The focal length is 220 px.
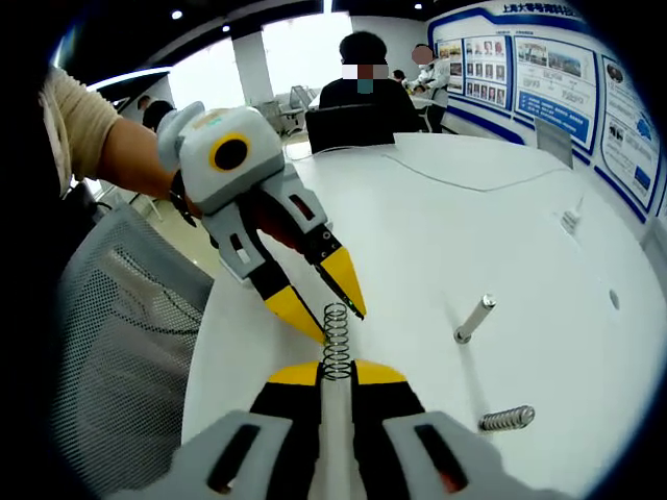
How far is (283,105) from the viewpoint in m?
3.589

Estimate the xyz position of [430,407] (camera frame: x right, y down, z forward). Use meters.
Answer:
(0.071, 0.115, 0.128)

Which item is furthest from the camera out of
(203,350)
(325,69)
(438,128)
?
(325,69)

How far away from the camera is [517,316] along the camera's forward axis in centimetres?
16.3

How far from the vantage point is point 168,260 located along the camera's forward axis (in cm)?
20.1

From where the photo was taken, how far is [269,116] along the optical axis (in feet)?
12.042

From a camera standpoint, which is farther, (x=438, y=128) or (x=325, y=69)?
(x=325, y=69)

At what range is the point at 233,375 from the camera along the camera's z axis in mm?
163

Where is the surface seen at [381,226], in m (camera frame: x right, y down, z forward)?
(0.058, -0.041, 0.282)

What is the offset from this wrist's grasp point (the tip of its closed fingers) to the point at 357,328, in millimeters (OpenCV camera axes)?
(14, 1, 61)

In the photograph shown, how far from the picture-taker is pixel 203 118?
4.12 inches

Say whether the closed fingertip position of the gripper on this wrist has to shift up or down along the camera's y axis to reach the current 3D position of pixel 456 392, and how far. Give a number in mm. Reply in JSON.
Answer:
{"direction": "down", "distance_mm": 46}

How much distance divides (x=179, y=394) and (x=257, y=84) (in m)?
4.909

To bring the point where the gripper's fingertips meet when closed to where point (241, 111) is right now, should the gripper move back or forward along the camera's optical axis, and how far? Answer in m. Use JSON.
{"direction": "back", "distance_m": 0.022}

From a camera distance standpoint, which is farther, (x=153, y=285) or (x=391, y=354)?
(x=153, y=285)

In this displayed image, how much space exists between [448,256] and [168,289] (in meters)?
0.337

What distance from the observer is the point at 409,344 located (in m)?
0.170

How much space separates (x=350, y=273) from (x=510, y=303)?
0.179m

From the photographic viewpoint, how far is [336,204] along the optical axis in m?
0.330

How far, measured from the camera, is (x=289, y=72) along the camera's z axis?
3.073 m

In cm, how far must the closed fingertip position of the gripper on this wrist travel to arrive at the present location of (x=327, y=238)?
8.0

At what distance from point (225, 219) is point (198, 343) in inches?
5.63

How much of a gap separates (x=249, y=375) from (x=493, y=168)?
1.981 feet

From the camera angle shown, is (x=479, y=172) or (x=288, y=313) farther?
(x=479, y=172)

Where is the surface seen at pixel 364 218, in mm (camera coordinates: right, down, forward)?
(37, -54, 298)

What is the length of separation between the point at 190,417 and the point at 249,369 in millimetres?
87

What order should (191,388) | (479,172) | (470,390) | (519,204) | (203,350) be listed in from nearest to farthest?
(470,390) < (191,388) < (203,350) < (519,204) < (479,172)
